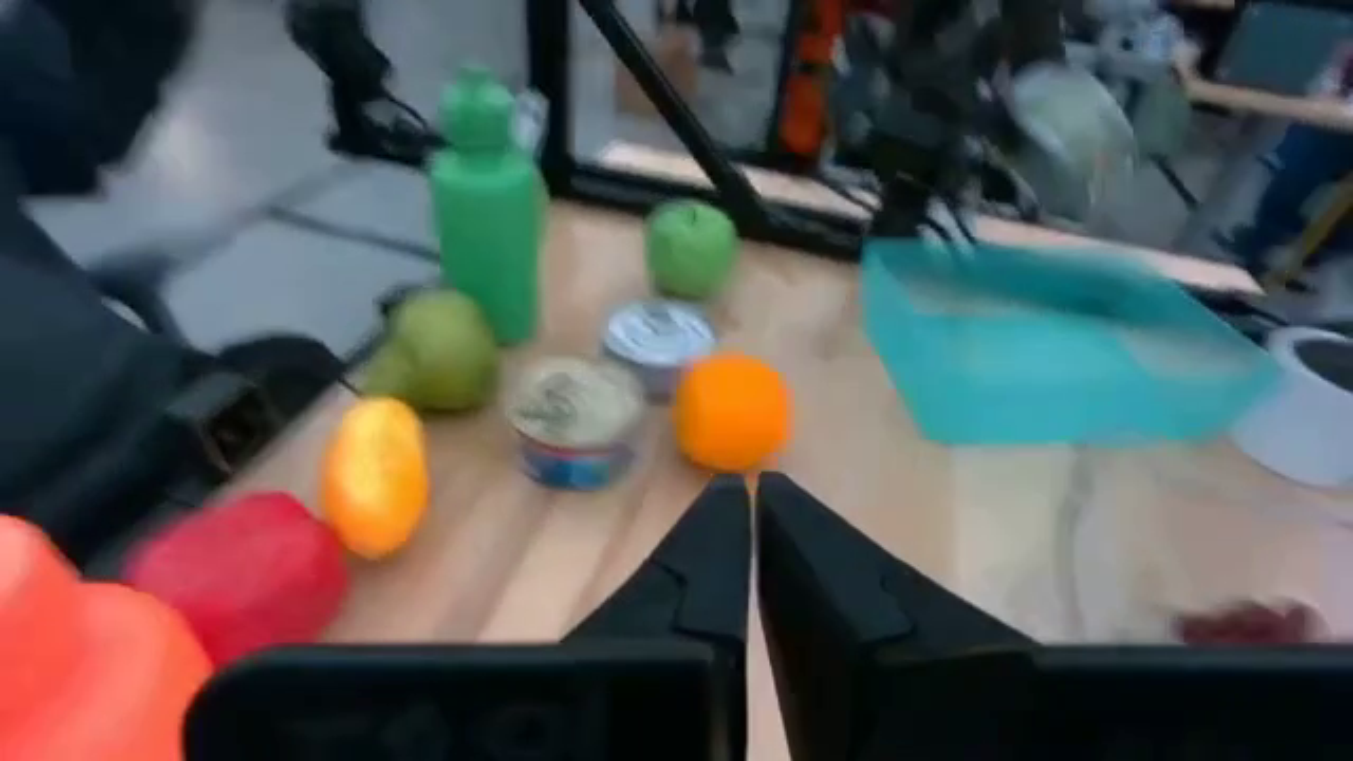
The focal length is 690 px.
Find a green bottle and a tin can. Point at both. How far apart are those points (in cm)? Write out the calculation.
Green bottle: at (491, 199), depth ≈ 45.3 cm
Tin can: at (576, 402), depth ≈ 42.2 cm
Gap in the image plane ≈ 14.7 cm
Depth gap = 45.3 − 42.2 = 3.1 cm
Total distance = √(gap in the image plane² + depth gap²) = √(14.7² + 3.1²) = 15.0 cm
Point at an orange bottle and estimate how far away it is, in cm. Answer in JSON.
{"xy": [106, 666], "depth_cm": 17.7}
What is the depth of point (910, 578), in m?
0.070
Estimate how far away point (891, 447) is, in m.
0.476
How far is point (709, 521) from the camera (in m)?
0.085
